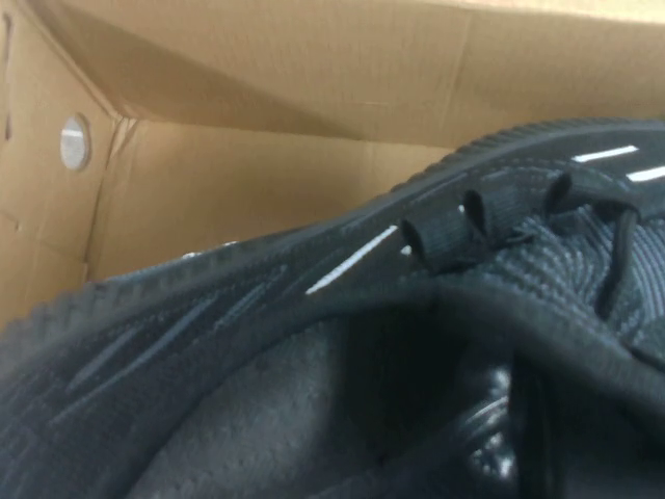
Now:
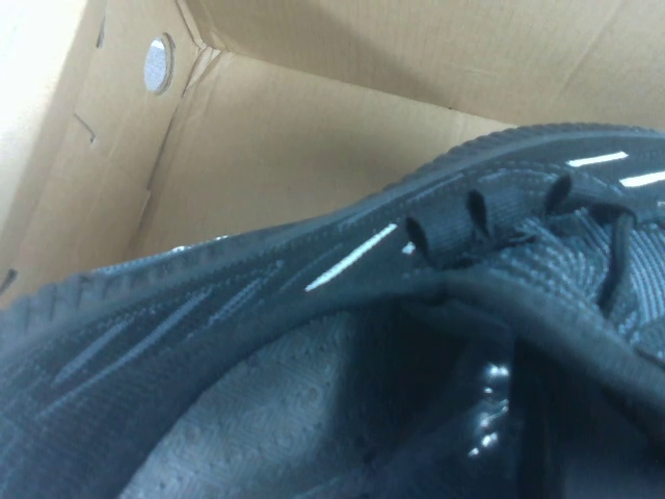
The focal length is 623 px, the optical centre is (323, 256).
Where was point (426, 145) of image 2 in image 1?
[342, 176]
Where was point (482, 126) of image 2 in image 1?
[390, 151]
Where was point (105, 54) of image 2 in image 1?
[16, 145]
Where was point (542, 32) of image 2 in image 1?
[413, 63]
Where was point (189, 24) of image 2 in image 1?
[101, 101]
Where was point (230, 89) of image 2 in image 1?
[150, 154]
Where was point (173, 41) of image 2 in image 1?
[86, 118]
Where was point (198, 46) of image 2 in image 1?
[114, 118]
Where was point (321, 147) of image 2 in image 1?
[245, 194]
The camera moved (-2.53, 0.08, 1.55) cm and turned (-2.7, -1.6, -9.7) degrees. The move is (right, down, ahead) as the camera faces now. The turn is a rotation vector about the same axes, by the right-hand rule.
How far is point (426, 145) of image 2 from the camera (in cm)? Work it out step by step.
Same point in image 1: (342, 176)
Lens distortion: small
Without the rotation = (342, 176) rotated by (2.7, 1.6, 9.7) degrees = (375, 152)
Disparity in x = 375 - 426 = -51 px
Pixels from centre = 375 - 323 = 52 px
Depth = (focal length * move right - pixels from centre * move ahead) / disparity = (623 * (-2.53) - 52 * 1.55) / (-51) = (-1576.19 - 80.6) / (-51) = -1656.79 / (-51) = 32.5 cm
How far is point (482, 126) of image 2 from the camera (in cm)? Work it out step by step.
Same point in image 1: (390, 151)
Lens distortion: small
Without the rotation = (390, 151) rotated by (2.7, 1.6, 9.7) degrees = (428, 135)
Disparity in x = 428 - 482 = -54 px
Pixels from centre = 428 - 323 = 105 px
Depth = (focal length * move right - pixels from centre * move ahead) / disparity = (623 * (-2.53) - 105 * 1.55) / (-54) = (-1576.19 - 162.75) / (-54) = -1738.94 / (-54) = 32.2 cm
